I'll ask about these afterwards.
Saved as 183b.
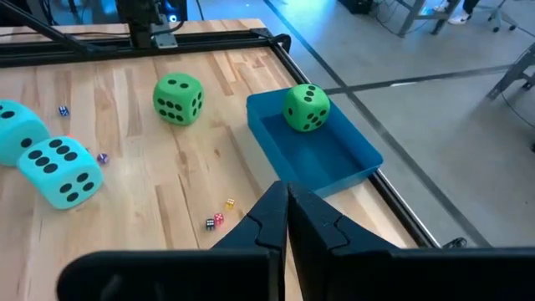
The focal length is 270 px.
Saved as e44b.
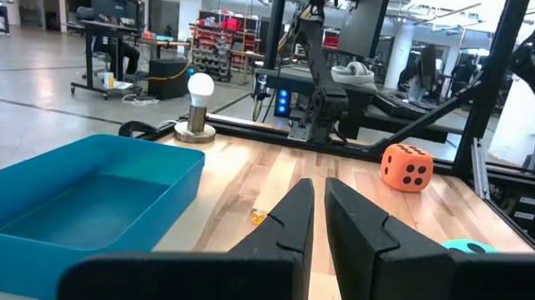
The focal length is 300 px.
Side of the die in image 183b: left.
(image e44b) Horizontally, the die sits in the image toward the right.
